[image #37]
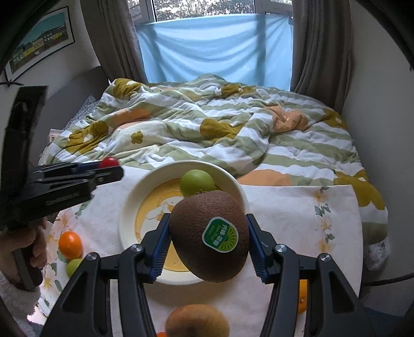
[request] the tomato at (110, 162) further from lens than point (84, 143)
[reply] Nope
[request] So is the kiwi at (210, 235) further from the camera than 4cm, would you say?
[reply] Yep
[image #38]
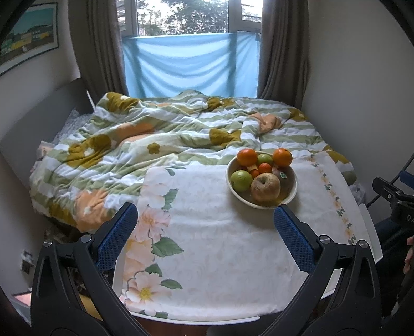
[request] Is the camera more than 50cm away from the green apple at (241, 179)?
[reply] Nope
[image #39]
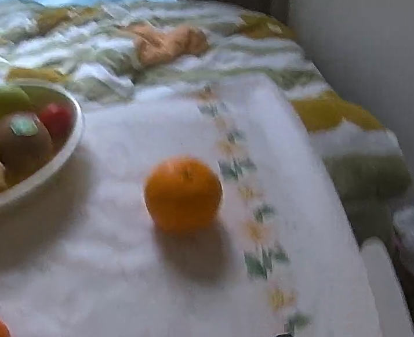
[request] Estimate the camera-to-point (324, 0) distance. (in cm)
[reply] Roughly 104.5cm
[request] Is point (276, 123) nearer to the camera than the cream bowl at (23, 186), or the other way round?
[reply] The cream bowl at (23, 186)
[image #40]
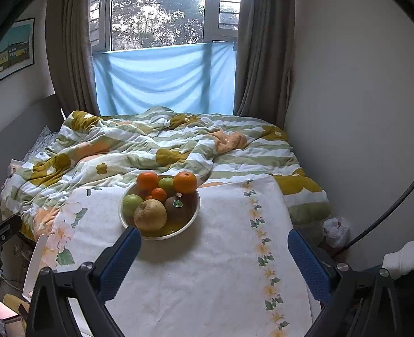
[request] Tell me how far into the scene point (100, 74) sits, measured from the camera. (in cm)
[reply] Roughly 124.6cm
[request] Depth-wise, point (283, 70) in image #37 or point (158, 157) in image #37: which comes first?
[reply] Point (158, 157) in image #37
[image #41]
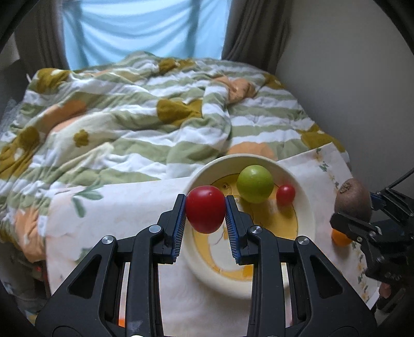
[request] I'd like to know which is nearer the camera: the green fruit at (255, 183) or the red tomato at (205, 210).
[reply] The red tomato
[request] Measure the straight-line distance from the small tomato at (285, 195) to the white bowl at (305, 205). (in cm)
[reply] Roughly 4.1cm
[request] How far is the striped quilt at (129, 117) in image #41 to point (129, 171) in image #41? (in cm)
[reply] Roughly 21.9cm
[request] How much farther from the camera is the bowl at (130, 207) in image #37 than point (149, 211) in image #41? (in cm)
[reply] 4.0cm
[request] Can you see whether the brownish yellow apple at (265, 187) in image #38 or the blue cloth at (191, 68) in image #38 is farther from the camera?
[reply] The blue cloth
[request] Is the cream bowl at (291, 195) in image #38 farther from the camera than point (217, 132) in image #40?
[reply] Nope
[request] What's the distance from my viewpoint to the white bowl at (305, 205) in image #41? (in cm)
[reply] Roughly 20.5cm
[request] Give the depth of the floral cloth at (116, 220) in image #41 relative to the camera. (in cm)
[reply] Roughly 18.4cm
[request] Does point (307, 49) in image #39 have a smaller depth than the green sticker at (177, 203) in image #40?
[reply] Nope
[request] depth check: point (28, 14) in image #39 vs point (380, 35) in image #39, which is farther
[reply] Point (28, 14) in image #39
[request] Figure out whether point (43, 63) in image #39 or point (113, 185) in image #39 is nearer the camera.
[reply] Point (113, 185) in image #39
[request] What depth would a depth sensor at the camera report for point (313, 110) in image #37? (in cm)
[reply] Roughly 68.7cm
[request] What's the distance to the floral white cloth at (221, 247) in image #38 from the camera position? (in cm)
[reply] Roughly 31.5cm
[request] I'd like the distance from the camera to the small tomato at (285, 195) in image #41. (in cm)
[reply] Roughly 21.0cm
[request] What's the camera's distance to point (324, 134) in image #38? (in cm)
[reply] Roughly 101.1cm
